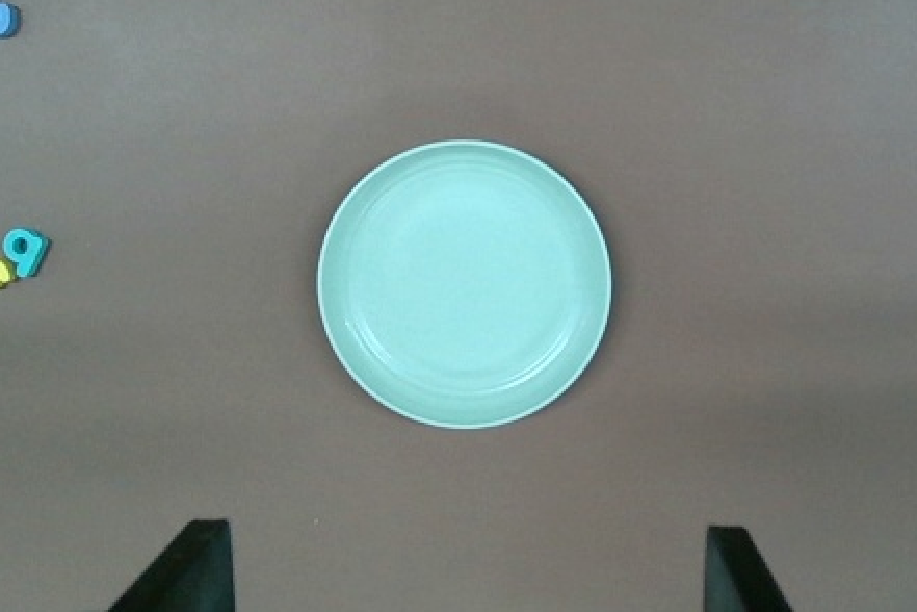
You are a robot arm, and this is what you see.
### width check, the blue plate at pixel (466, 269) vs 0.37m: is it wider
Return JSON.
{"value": false}

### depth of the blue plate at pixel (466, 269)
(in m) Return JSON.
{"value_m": 0.56}

